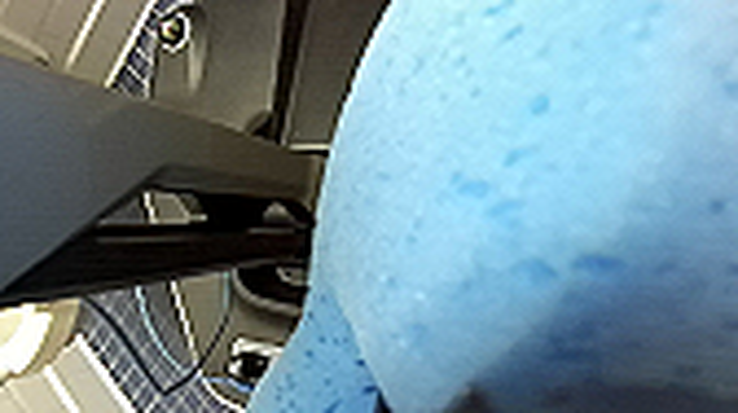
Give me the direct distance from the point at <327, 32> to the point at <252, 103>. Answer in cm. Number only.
14
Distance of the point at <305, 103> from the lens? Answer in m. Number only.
0.51
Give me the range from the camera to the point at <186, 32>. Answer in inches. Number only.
22
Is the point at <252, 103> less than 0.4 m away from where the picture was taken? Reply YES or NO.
NO
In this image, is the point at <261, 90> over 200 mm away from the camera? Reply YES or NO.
YES
